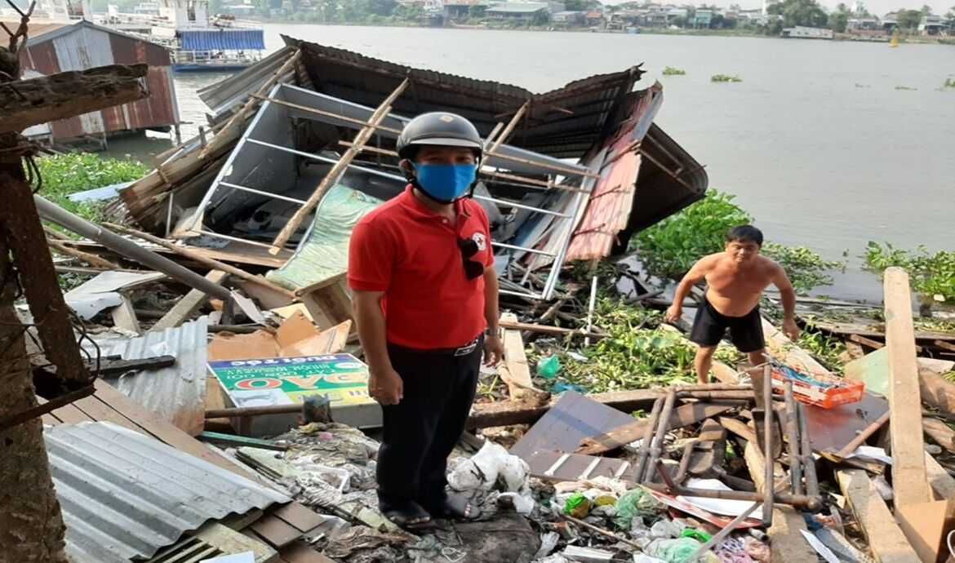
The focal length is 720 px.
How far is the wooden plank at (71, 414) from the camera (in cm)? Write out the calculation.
Opposite edges: (49, 414), (93, 421)
Physical span ~ 18.7 cm
Apparent span = sqrt((93 - 49)**2 + (421 - 414)**2) = 45 px
Distance = focal length * physical span / apparent span = 720 * 18.7 / 45 = 299.2 cm
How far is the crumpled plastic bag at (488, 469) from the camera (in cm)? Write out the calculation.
Opposite edges: (446, 475), (528, 476)
Physical span ~ 38.3 cm
Apparent span = sqrt((528 - 446)**2 + (476 - 475)**2) = 82 px
Distance = focal length * physical span / apparent span = 720 * 38.3 / 82 = 336.3 cm
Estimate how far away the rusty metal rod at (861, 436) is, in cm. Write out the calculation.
Opposite edges: (838, 457), (890, 415)
Physical span ~ 39.9 cm
Apparent span = sqrt((890 - 838)**2 + (457 - 415)**2) = 67 px
Distance = focal length * physical span / apparent span = 720 * 39.9 / 67 = 428.8 cm
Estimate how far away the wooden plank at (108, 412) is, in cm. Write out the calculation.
Opposite edges: (88, 396), (143, 432)
Physical span ~ 28.0 cm
Apparent span = sqrt((143 - 88)**2 + (432 - 396)**2) = 66 px
Distance = focal length * physical span / apparent span = 720 * 28.0 / 66 = 305.5 cm
